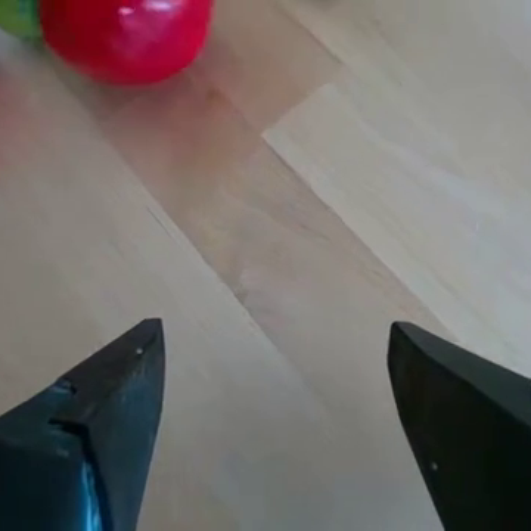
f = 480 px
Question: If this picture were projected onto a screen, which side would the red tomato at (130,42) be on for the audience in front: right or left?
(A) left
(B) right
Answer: (A) left

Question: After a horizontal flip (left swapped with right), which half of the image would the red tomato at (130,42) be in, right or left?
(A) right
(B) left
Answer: (A) right

